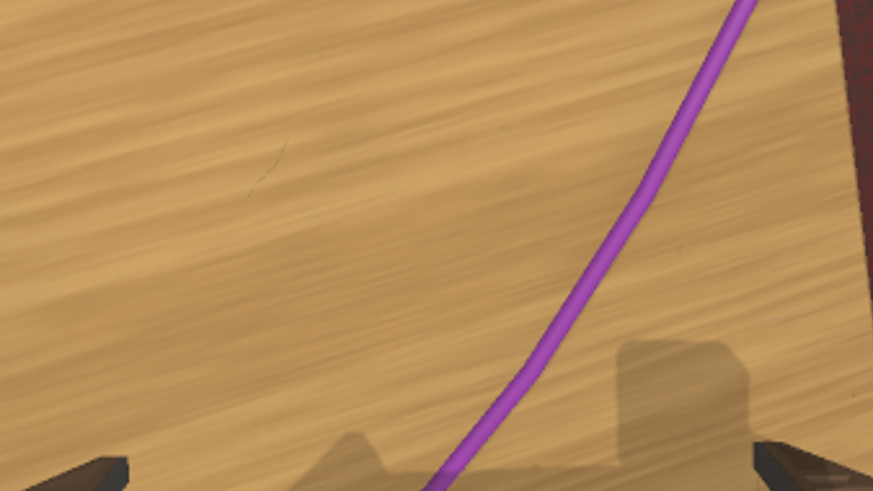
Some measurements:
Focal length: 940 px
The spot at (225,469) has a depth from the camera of twenty-nine centimetres.
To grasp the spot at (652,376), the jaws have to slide right.
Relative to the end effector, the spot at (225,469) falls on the left.
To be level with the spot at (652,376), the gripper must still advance fifteen centimetres.
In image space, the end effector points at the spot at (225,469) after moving down.
